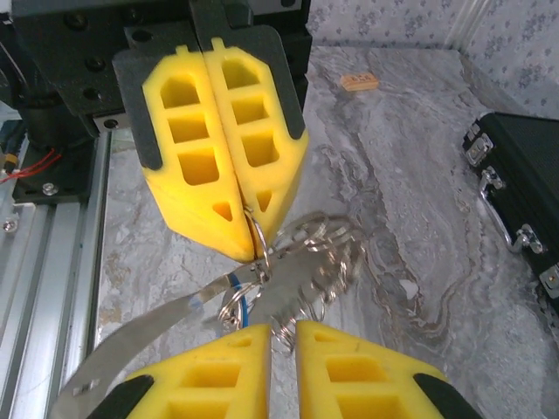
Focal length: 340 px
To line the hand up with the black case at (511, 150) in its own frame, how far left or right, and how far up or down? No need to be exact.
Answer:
Right 28 centimetres, down 4 centimetres.
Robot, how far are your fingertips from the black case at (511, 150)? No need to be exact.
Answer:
Approximately 44 centimetres.
